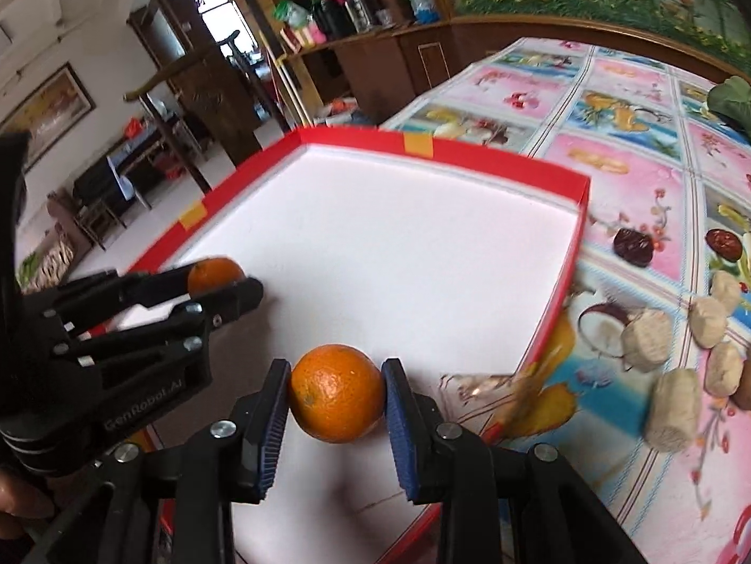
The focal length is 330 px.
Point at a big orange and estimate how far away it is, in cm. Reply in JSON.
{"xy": [336, 394], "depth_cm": 10.1}
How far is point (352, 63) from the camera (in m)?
1.292
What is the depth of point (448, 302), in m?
0.143
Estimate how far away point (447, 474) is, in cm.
6.4
